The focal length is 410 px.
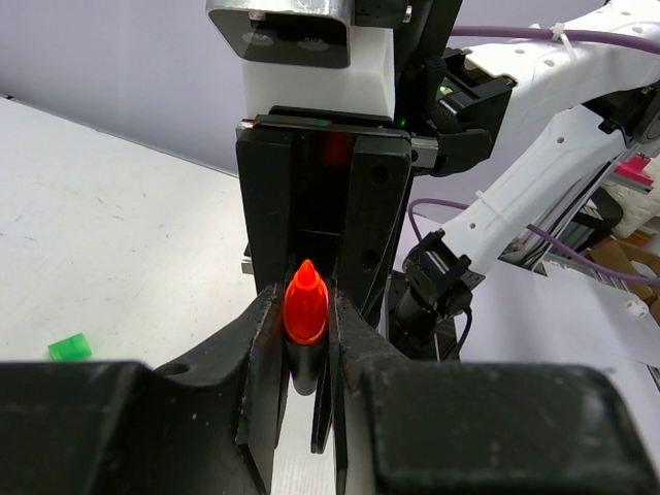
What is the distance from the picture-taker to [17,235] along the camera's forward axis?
475 millimetres

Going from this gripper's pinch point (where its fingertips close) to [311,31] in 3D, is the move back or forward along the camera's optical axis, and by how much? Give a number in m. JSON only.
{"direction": "back", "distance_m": 0.031}

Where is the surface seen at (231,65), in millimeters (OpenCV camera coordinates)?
(-146, -298, 646)

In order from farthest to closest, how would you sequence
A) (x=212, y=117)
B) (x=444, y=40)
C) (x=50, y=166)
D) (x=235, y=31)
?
1. (x=212, y=117)
2. (x=50, y=166)
3. (x=444, y=40)
4. (x=235, y=31)

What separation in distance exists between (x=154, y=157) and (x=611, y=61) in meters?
0.624

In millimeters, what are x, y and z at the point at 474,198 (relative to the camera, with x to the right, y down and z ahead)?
(287, -99, 759)

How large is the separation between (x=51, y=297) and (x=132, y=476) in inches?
19.01

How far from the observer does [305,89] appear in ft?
0.504

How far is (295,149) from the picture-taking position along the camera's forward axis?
0.495ft

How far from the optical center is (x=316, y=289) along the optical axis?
12.4 centimetres

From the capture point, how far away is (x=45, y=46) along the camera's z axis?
0.659 m

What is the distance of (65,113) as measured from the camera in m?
0.723

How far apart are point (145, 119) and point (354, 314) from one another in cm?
72.6

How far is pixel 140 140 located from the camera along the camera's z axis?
0.740 meters

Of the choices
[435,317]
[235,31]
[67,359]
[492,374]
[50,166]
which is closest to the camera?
[492,374]

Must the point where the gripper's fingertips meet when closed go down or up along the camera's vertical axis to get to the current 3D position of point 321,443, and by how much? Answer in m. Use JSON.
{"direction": "down", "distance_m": 0.059}

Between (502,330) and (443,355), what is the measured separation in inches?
5.79

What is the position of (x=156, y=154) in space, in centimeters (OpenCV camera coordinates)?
(-28.2, -16.5, 68.5)

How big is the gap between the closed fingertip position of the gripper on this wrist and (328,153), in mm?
55

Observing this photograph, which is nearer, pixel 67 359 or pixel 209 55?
pixel 67 359

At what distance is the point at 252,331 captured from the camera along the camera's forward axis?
100 mm

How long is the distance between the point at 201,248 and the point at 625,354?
72.4 centimetres

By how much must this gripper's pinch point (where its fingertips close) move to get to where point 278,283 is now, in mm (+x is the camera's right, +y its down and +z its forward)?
(-12, -4, 13)

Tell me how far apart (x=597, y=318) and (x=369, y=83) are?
0.796m

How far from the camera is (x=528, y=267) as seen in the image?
0.791m

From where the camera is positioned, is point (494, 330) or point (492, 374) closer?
point (492, 374)

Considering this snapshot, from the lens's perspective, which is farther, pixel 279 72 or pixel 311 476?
pixel 311 476
